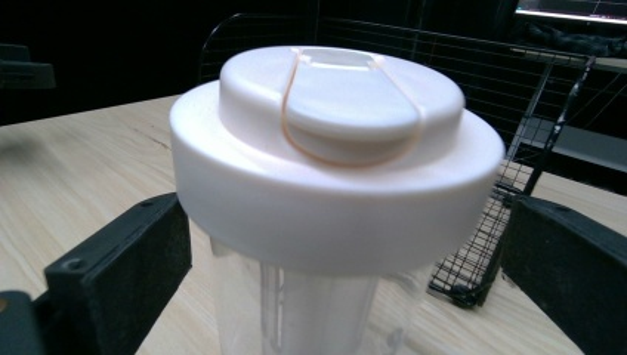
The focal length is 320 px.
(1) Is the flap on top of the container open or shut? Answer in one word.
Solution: Shut
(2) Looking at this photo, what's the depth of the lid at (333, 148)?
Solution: 0.057 m
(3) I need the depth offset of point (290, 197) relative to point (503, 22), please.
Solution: -1.396 m
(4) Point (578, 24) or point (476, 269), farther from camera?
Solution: point (578, 24)
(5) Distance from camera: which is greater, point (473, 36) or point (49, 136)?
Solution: point (473, 36)
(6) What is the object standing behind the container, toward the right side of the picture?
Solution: It is a black wire mesh rack or basket.
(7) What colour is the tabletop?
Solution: Light wood, pale beige
